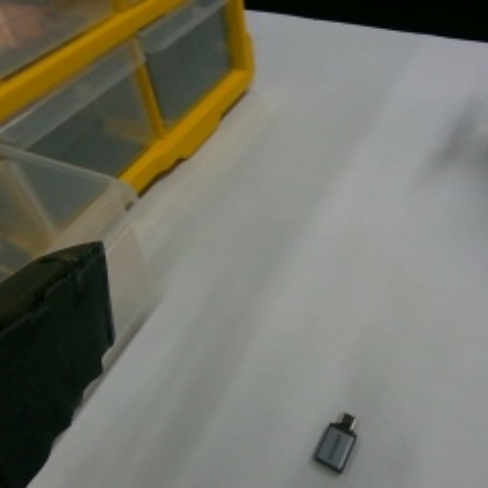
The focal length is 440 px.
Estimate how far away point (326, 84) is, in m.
0.43
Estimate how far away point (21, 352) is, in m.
0.06
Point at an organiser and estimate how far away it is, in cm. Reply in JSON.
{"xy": [84, 127], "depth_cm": 27.5}
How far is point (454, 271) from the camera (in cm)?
28.0
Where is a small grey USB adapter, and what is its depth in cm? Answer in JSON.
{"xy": [338, 440], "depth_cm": 21.1}
